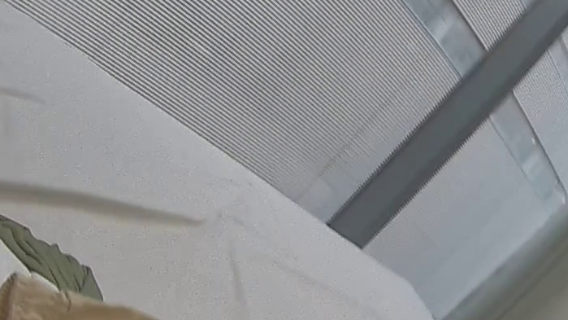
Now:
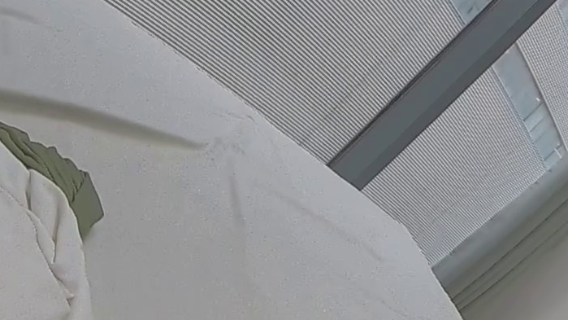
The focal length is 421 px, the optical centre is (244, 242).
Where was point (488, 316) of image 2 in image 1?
out of view
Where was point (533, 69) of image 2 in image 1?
[529, 115]
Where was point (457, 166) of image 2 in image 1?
[458, 216]
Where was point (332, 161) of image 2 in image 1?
[334, 220]
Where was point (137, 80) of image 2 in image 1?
[138, 154]
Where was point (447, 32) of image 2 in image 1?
[442, 85]
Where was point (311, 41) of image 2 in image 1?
[309, 101]
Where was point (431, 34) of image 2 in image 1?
[427, 88]
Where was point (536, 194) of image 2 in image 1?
[539, 238]
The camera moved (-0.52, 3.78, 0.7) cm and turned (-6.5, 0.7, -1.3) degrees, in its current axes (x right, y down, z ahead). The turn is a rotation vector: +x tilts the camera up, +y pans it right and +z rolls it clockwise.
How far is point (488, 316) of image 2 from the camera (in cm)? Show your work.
In image 1: out of view, so can't triangulate
Depth ≈ 190.4 cm
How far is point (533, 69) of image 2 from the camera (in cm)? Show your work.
In image 1: (529, 115)
Lens distortion: too large to triangulate
Depth ≈ 131.8 cm
